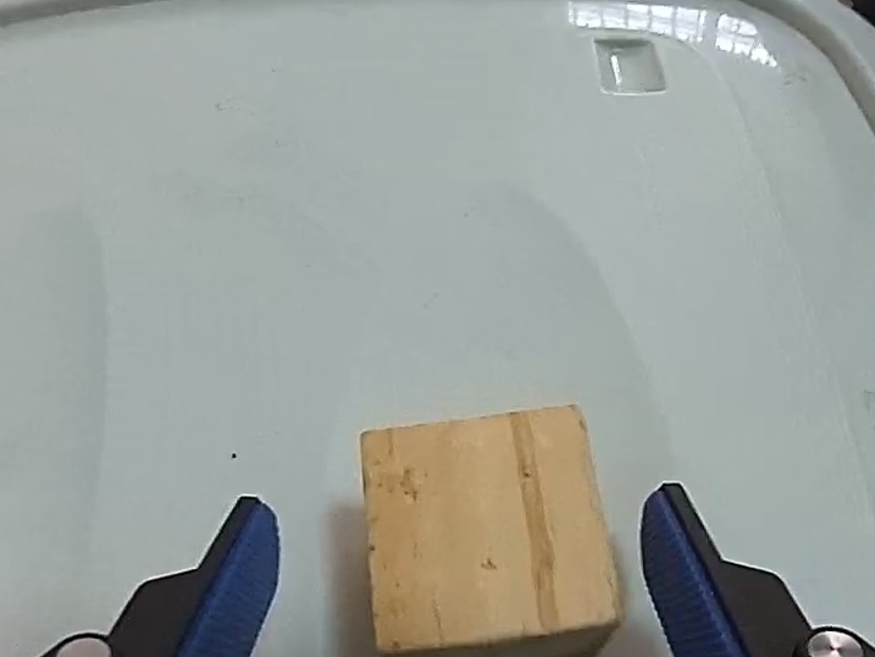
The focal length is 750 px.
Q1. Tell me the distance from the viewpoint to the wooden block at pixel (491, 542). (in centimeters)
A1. ~10 cm

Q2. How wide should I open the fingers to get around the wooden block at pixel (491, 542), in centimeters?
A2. ~3 cm

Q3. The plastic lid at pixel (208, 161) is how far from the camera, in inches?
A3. ~8 in

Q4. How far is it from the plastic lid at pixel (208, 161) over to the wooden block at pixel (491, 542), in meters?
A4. ~0.14 m

